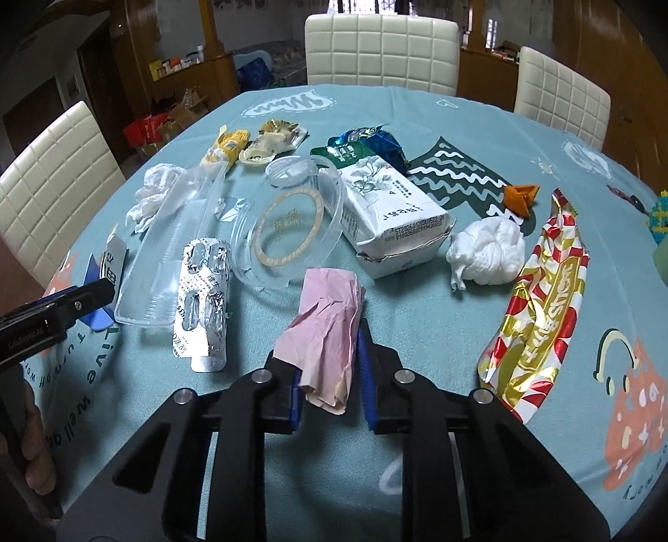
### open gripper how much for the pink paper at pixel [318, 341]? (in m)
Roughly 0.030 m.

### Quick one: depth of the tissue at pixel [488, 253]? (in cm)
Roughly 12.8 cm.

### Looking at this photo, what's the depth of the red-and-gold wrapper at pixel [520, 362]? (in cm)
Roughly 10.9 cm.

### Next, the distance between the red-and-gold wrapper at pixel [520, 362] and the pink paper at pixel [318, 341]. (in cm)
Roughly 11.4 cm.

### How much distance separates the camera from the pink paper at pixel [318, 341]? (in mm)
Roughly 96 mm.

